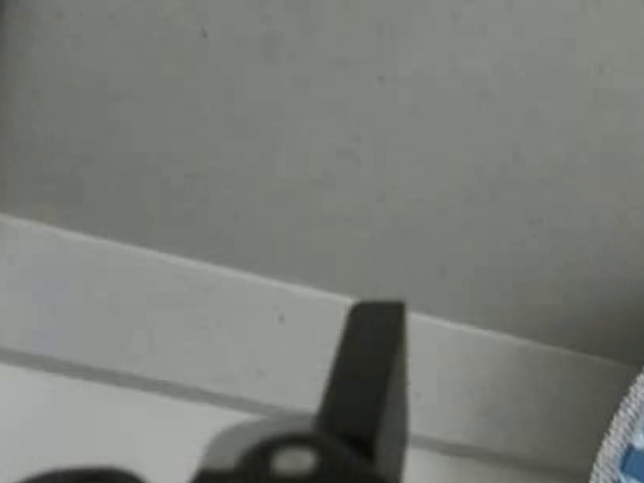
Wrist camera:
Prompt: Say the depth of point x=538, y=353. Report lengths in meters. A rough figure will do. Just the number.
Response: 0.87

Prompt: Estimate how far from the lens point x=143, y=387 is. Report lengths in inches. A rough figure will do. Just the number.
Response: 32

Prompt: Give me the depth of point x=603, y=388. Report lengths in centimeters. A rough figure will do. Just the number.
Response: 87

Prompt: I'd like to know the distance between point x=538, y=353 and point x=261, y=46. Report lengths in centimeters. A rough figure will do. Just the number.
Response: 34

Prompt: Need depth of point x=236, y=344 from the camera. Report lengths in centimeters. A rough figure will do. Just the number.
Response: 82

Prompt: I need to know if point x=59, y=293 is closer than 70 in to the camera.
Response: yep

